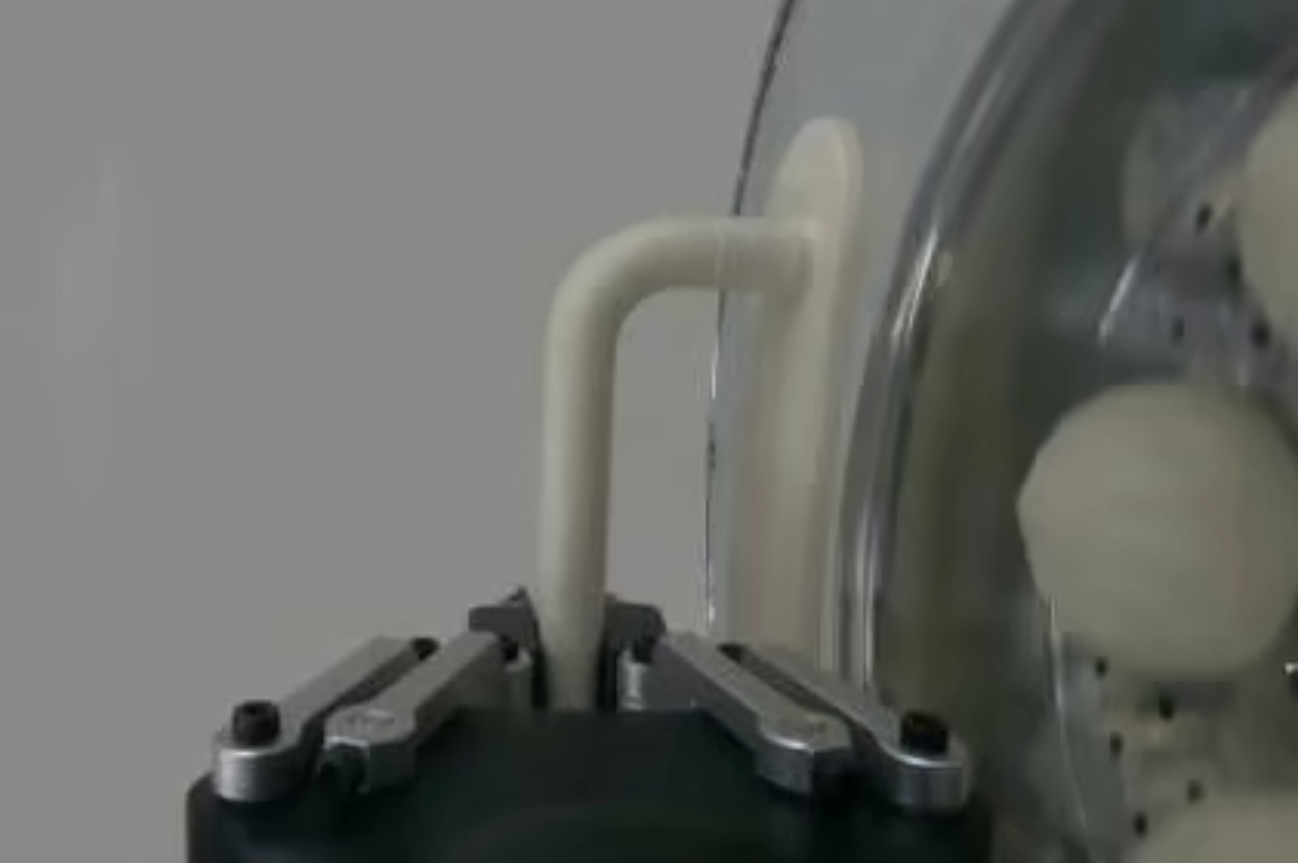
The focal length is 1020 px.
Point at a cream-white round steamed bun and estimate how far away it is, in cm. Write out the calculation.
Pixel: (1166, 528)
Endpoints: (1163, 386), (1163, 676)
Size in the image = 676 - 386 = 290 px
Real size ≈ 7.3 cm
Distance = focal length × real size / size in the image = 1020 × 7.3 / 290 = 25.7 cm
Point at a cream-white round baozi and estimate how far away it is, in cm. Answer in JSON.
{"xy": [1268, 858], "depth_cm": 20.4}
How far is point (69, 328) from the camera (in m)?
0.53
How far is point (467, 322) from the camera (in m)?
0.55
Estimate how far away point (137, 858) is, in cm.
59.4
